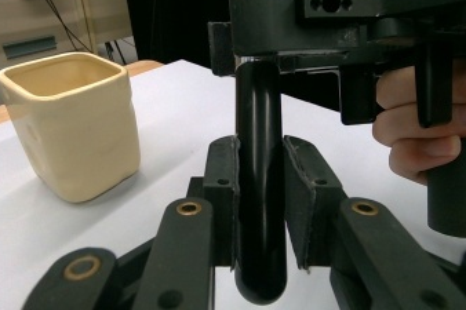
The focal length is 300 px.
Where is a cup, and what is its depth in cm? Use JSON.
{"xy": [66, 156], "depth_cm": 23.6}
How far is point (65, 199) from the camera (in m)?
0.266
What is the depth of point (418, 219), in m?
0.276
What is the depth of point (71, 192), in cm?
25.8
